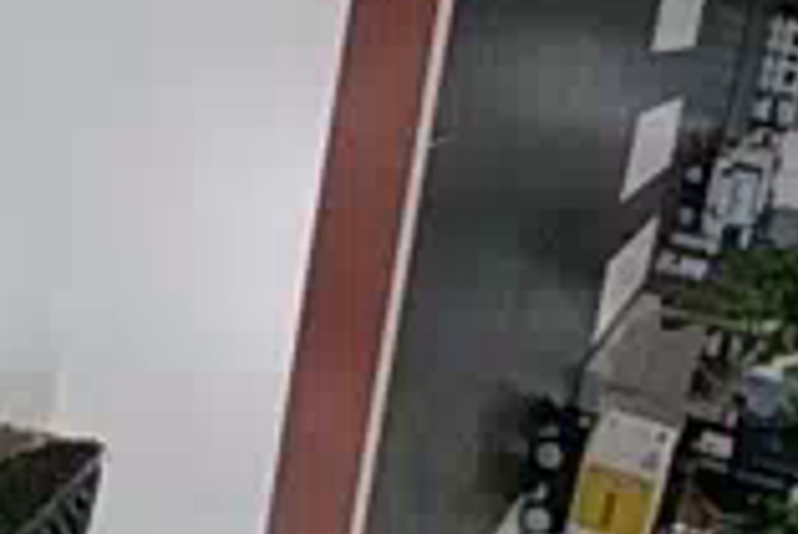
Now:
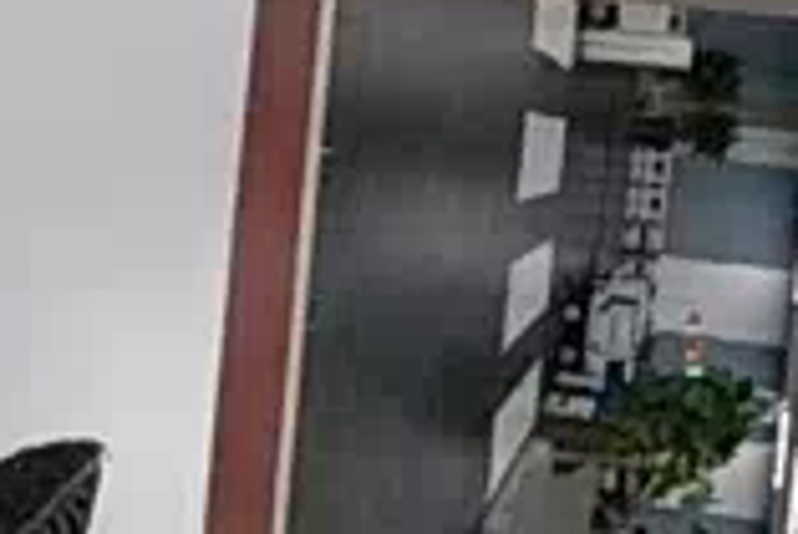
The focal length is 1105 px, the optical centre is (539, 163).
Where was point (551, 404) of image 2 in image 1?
[664, 261]
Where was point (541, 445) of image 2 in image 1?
[650, 299]
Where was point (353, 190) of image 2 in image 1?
[482, 21]
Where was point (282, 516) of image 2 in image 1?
[394, 323]
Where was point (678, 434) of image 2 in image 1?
[789, 305]
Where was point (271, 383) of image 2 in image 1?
[394, 194]
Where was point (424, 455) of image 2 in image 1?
[537, 289]
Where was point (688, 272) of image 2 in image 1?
out of view
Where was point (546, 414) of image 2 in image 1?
[658, 270]
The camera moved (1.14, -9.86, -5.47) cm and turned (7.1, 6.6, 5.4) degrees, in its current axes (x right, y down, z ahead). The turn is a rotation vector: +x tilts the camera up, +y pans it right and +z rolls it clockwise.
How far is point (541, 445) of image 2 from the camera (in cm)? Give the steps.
In image 1: (650, 299)
Lens distortion: small
Without the rotation = (650, 299) rotated by (-7.1, -6.6, -5.4) degrees = (542, 434)
Disparity in y = 434 - 445 = -11 px
Pixels from centre = 434 - 163 = 271 px
Depth = (focal length * move down - pixels from centre * move ahead) / disparity = (1105 * (-9.86) - 271 * (-5.47)) / (-11) = (-10895.3 - (-1482.37)) / (-11) = -9412.93 / (-11) = 855.7 cm
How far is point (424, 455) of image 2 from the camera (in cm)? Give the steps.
In image 1: (537, 289)
Lens distortion: small
Without the rotation = (537, 289) rotated by (-7.1, -6.6, -5.4) degrees = (427, 437)
Disparity in y = 437 - 455 = -18 px
Pixels from centre = 437 - 163 = 274 px
Depth = (focal length * move down - pixels from centre * move ahead) / disparity = (1105 * (-9.86) - 274 * (-5.47)) / (-18) = (-10895.3 - (-1498.78)) / (-18) = -9396.52 / (-18) = 522.0 cm
